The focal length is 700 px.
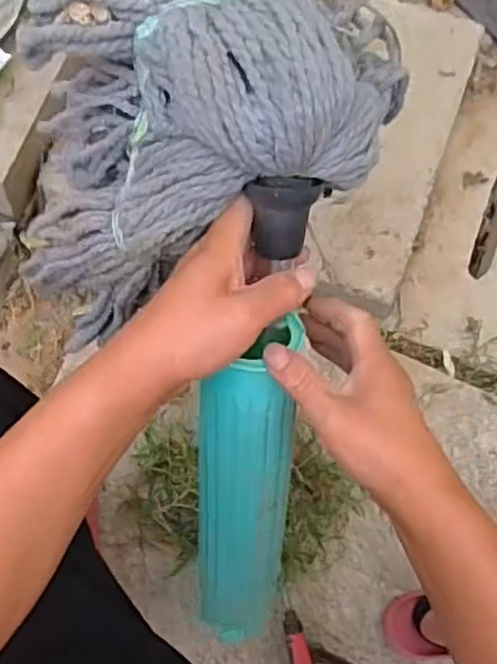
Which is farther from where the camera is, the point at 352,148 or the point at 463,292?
the point at 463,292

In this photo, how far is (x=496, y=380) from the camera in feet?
2.831

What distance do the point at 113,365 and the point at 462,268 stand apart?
2.202 feet

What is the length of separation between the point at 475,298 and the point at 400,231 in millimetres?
134

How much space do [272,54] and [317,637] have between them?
63.0cm

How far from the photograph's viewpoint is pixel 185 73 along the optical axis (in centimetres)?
34.4

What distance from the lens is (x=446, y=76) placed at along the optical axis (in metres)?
0.913

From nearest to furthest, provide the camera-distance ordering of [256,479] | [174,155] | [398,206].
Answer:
[174,155] < [256,479] < [398,206]

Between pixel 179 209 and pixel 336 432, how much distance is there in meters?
0.145

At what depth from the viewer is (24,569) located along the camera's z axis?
0.318 metres

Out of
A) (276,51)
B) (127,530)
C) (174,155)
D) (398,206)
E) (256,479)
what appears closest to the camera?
(276,51)

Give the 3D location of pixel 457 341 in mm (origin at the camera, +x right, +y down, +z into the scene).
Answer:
(251, 13, 872)

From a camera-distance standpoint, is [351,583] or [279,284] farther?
[351,583]

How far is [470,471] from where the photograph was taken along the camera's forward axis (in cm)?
83.1

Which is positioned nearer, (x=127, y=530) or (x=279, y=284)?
(x=279, y=284)

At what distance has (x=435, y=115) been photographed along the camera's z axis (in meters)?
0.891

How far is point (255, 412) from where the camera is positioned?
42.6cm

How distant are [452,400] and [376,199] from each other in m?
0.253

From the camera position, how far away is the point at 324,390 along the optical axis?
15.24 inches

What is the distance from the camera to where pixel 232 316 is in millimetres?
347

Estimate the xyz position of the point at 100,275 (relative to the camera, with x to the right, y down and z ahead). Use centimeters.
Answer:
(-9.0, -3.4, 42.2)

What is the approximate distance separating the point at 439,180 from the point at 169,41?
0.655m

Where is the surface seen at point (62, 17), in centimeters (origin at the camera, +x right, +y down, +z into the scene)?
(-9.7, -16.4, 36.9)
